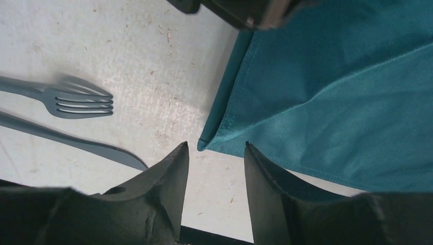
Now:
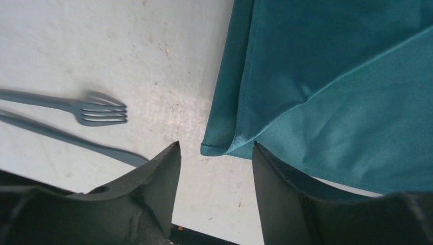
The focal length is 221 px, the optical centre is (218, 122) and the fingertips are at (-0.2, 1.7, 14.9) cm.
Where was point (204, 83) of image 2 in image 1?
[208, 76]
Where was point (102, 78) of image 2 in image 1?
[82, 61]
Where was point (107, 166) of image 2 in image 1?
[85, 161]
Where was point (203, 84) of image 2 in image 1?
[207, 78]
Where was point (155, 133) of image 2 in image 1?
[147, 128]
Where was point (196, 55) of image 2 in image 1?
[203, 45]
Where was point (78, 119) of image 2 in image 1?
[49, 108]
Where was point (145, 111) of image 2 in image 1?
[135, 103]
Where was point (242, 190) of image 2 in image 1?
[236, 186]
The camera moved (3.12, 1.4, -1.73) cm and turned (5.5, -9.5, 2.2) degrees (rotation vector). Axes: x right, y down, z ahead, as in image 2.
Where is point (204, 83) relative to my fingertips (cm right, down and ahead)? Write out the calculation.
Match in image 1: (208, 76)
Lens distortion: small
Corrected for the turn = (208, 76) rotated by (-5.5, 9.5, -2.2) degrees = (243, 97)
Disparity in x = 243 - 204 = 39 px
Pixels from centre = 243 - 218 = 25 px
Depth = (focal length * move right - pixels from centre * move ahead) / disparity = (221 * 3.12 - 25 * (-1.73)) / 39 = (689.52 - (-43.25)) / 39 = 732.77 / 39 = 18.8 cm
Right of the camera = (x - centre x) * depth / focal length = (204 - 218) * 18.8 / 221 = -1.2 cm
Down from the camera = (y - centre y) * depth / focal length = (83 - 122) * 18.8 / 221 = -3.3 cm
From the fingertips = (right, down, depth) - fingertips = (-1.2, -3.3, 18.8) - (-0.2, 1.7, 14.9) = (-1.0, -5.0, 3.9) cm
Between the fingers? no
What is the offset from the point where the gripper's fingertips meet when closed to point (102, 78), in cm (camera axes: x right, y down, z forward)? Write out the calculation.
Match in image 1: (82, 61)
Lens distortion: small
Corrected for the turn = (82, 61) rotated by (-5.5, 9.5, -2.2) degrees = (129, 91)
Disparity in x = 129 - 102 = 27 px
Pixels from centre = 129 - 218 = -89 px
Depth = (focal length * move right - pixels from centre * move ahead) / disparity = (221 * 3.12 - (-89) * (-1.73)) / 27 = (689.52 - 153.97) / 27 = 535.55 / 27 = 19.8 cm
Right of the camera ~ -10.5 cm
Down from the camera ~ -4.0 cm
From the fingertips = (right, down, depth) - fingertips = (-10.5, -4.0, 19.8) - (-0.2, 1.7, 14.9) = (-10.3, -5.7, 4.9) cm
Between the fingers? no
